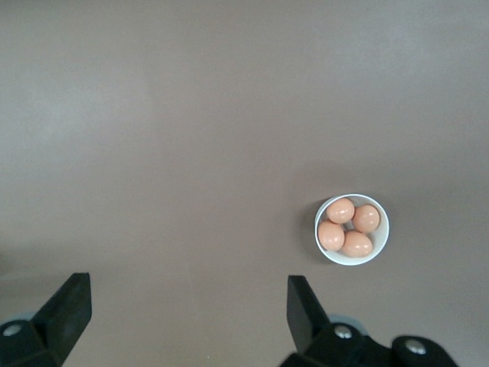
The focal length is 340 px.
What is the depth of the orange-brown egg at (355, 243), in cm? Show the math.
True size ≈ 4.3 cm
Edges: (344, 241), (372, 248)
Size in pixels = √((372 − 344)² + (248 − 241)²) = 29 px
Distance from the camera = focal length × true size / size in pixels = 340 × 4.3 / 29 = 50.4 cm
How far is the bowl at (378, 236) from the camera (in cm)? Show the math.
True size ≈ 11.4 cm
Edges: (351, 194), (351, 265)
Size in pixels = 265 − 194 = 71 px
Distance from the camera = focal length × true size / size in pixels = 340 × 11.4 / 71 = 54.6 cm
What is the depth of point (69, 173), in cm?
58.7
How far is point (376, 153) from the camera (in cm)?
56.2
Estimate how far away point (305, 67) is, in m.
0.550
